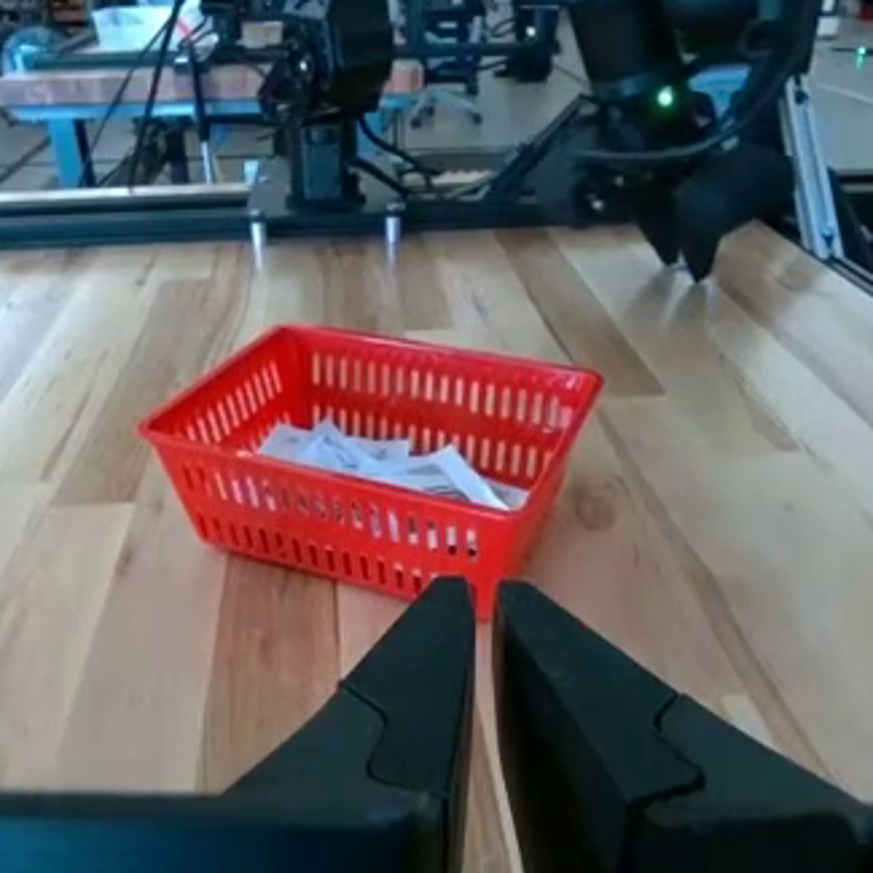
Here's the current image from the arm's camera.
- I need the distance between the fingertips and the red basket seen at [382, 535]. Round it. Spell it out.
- Nineteen centimetres.
